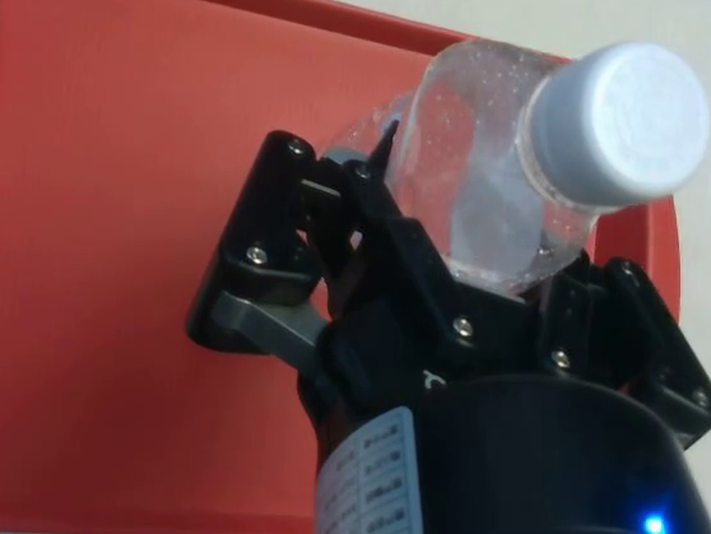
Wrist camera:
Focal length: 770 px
(1) Give me the range from the camera to pixel <5, 159>. Measure in m.
Solution: 0.343
(2) Looking at this photo, what's the depth of pixel <273, 396>, in m?
Solution: 0.374
(3) Find the depth of the tray floor @ <94, 252>. Measure in m.
Solution: 0.353
